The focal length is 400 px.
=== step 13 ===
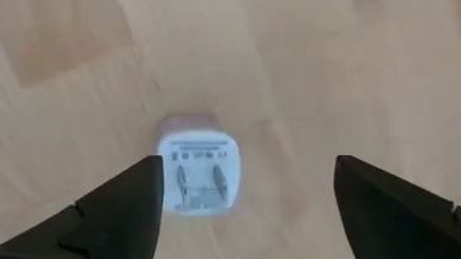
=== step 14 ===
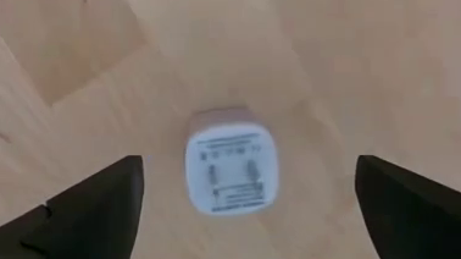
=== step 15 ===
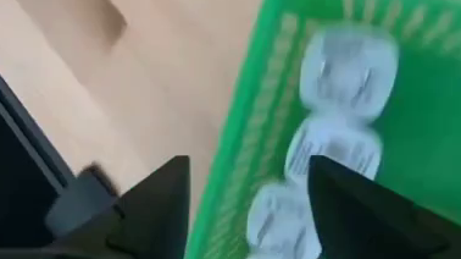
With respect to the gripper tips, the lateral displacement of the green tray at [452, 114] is 8 centimetres to the right.
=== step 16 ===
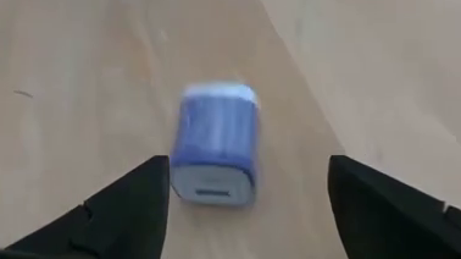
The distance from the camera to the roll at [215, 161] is 12 centimetres.
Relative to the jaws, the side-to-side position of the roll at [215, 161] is 1 centimetre to the left.
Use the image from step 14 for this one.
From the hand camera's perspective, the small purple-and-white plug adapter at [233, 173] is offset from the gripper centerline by 1 centimetre down.
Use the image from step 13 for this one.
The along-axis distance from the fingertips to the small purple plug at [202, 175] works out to 2 centimetres.
